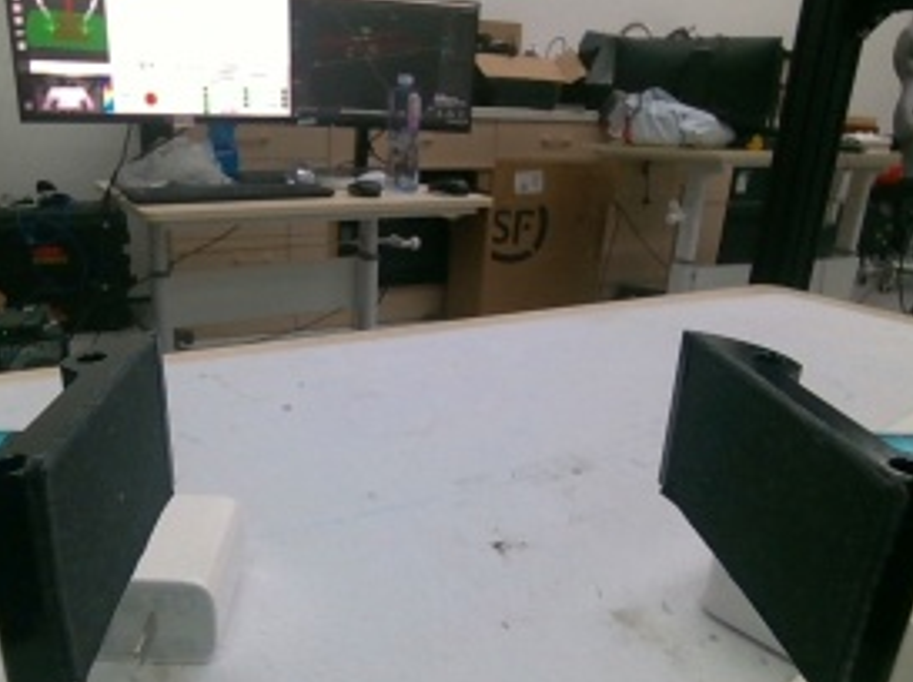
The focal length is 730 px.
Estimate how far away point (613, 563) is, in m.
0.26
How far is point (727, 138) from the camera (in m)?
2.22
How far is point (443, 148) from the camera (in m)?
2.74
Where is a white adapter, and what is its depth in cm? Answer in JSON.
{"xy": [175, 606], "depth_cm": 19.7}
